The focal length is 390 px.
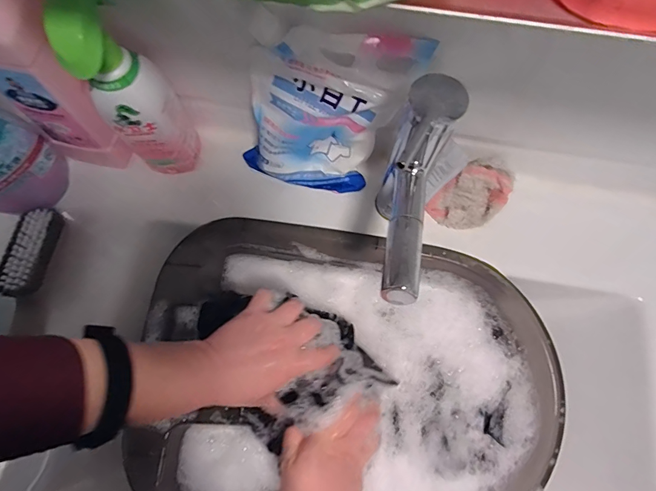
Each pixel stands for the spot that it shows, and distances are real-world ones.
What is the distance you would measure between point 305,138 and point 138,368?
0.280 metres

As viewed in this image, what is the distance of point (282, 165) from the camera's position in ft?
1.532

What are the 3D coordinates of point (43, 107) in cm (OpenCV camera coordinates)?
(-28.2, -13.7, 39.0)

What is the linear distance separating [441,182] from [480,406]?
0.272 metres

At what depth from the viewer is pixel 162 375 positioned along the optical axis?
0.326 metres

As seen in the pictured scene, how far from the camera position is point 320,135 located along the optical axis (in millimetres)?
442

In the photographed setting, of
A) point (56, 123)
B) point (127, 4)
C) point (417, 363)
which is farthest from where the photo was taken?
point (417, 363)

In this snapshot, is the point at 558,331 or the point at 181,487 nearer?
the point at 181,487

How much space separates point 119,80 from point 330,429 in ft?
1.231

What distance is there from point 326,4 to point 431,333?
41.1 centimetres

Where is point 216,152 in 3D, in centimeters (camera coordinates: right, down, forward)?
(-14.3, -11.9, 50.3)

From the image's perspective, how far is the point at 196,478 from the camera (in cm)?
41.8

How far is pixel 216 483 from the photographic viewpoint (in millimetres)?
415

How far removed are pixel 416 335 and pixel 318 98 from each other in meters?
0.307

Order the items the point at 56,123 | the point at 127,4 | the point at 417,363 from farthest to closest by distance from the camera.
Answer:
the point at 417,363 → the point at 56,123 → the point at 127,4

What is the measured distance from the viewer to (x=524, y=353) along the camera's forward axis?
47.8cm

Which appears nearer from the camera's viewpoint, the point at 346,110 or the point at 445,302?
the point at 346,110

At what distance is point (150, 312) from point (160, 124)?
20.4 centimetres

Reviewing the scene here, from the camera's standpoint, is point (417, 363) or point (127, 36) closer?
point (127, 36)

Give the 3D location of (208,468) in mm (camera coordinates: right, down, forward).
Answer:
(-129, 242, 426)

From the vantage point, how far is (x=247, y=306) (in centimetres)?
40.9

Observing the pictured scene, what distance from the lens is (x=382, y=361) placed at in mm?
483

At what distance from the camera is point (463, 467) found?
445 millimetres
